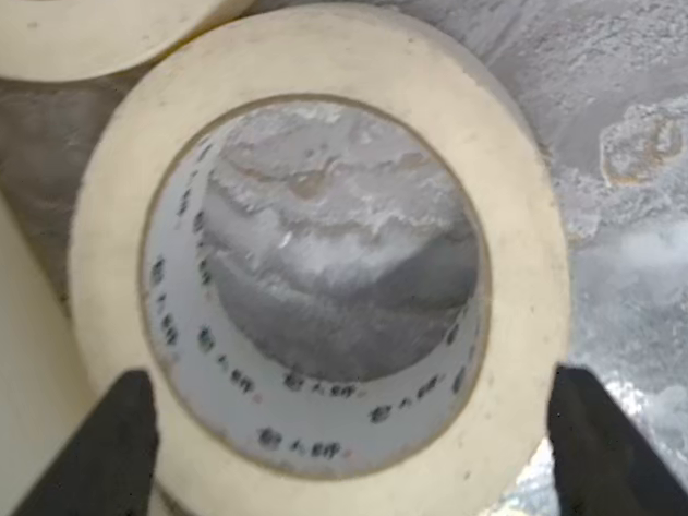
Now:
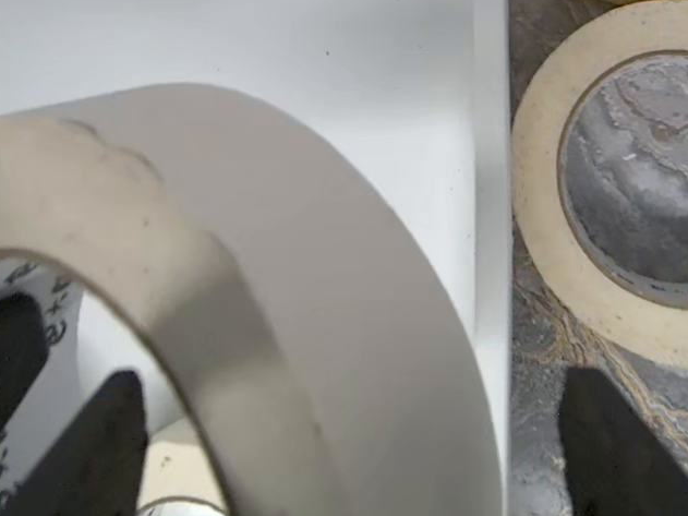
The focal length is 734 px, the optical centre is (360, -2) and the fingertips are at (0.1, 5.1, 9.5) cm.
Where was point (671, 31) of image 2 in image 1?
[200, 94]
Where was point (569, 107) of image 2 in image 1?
[139, 269]
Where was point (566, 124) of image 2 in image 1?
[145, 296]
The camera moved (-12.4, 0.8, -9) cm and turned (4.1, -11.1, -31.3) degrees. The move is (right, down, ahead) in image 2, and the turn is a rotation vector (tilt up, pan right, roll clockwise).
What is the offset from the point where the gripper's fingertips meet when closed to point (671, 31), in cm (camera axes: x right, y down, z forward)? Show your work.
In image 1: (200, 94)
Lens distortion: small
Corrected for the turn = (200, 94) rotated by (-4.1, 11.1, 31.3) degrees = (298, 84)
Disparity in x = 298 - 671 = -373 px
Pixels from centre = 298 - 360 = -62 px
Depth = (focal length × move right - pixels from centre × move ahead) / disparity = (734 × (-12.4) - (-62) × (-9)) / (-373) = (-9101.6 - 558) / (-373) = -9659.6 / (-373) = 25.9 cm
Right of the camera = (x - centre x) × depth / focal length = (671 - 360) × 25.9 / 734 = 11.0 cm
Down from the camera = (y - centre y) × depth / focal length = (31 - (-2)) × 25.9 / 734 = 1.2 cm
Offset = (right, down, depth) - fingertips = (11.0, 1.2, 25.9) - (0.1, 5.1, 9.5) = (10.9, -3.9, 16.4) cm
Between the fingers? no
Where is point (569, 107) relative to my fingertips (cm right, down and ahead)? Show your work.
In image 1: (139, 269)
Lens distortion: small
Corrected for the turn = (139, 269) rotated by (-4.1, 11.1, 31.3) degrees = (161, 197)
Disparity in x = 161 - 569 = -408 px
Pixels from centre = 161 - 360 = -199 px
Depth = (focal length × move right - pixels from centre × move ahead) / disparity = (734 × (-12.4) - (-199) × (-9)) / (-408) = (-9101.6 - 1791) / (-408) = -10892.6 / (-408) = 26.7 cm
Right of the camera ≈ 7.6 cm
Down from the camera ≈ 3.7 cm
Offset = (right, down, depth) - fingertips = (7.6, 3.7, 26.7) - (0.1, 5.1, 9.5) = (7.5, -1.4, 17.2) cm
Between the fingers? no
